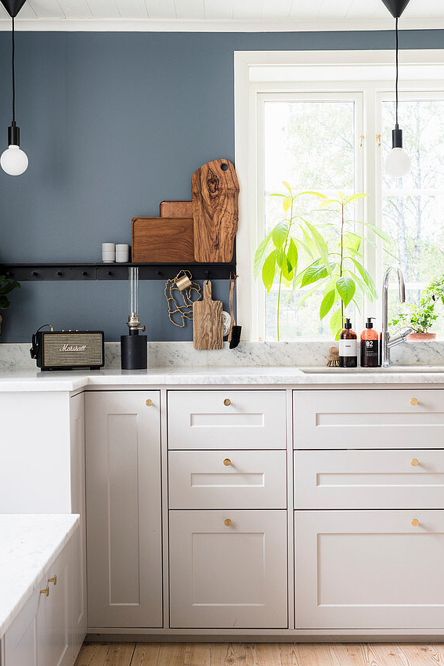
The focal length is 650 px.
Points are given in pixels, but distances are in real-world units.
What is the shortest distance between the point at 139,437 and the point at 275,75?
5.72 ft

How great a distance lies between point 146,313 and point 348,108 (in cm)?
137

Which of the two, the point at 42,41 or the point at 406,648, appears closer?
the point at 406,648

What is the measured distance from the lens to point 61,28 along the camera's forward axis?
2.77 m

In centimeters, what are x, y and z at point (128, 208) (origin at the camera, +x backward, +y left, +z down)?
(-280, 41, -54)

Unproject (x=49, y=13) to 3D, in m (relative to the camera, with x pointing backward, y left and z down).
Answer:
(-2.71, 0.73, -1.34)

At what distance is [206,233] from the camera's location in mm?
2764

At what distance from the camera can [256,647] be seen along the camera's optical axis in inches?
90.6

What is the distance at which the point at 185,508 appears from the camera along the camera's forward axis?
2.30m

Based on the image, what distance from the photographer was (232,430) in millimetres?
2297

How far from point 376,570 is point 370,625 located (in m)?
0.20

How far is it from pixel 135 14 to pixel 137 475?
189 centimetres

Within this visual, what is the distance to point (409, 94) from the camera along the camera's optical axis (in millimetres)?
3035

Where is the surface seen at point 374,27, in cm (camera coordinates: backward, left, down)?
(-279, -66, -132)

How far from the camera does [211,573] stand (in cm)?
230

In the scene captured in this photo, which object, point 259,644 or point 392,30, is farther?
point 392,30

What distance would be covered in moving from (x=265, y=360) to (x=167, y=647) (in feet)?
3.88

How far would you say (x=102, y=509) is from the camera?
90.7 inches

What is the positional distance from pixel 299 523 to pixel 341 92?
1954mm

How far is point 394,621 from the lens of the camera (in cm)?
229

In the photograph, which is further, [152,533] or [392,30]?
[392,30]
